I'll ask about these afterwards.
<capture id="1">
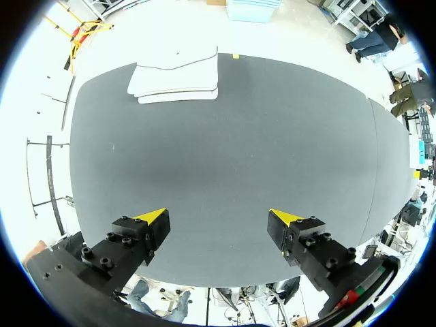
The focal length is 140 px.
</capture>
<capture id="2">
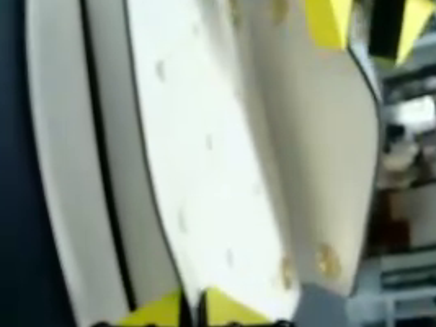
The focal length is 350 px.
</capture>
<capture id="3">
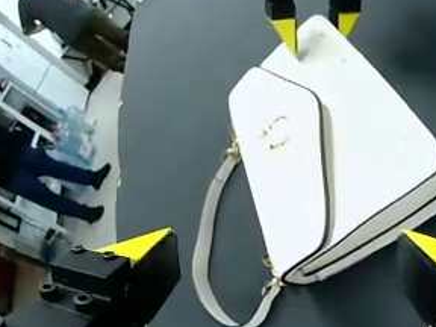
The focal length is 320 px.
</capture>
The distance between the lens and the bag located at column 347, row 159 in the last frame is 189 mm.
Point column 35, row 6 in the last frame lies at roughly 2360 mm from the camera.
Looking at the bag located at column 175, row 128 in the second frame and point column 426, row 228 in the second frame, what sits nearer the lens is the bag located at column 175, row 128 in the second frame.
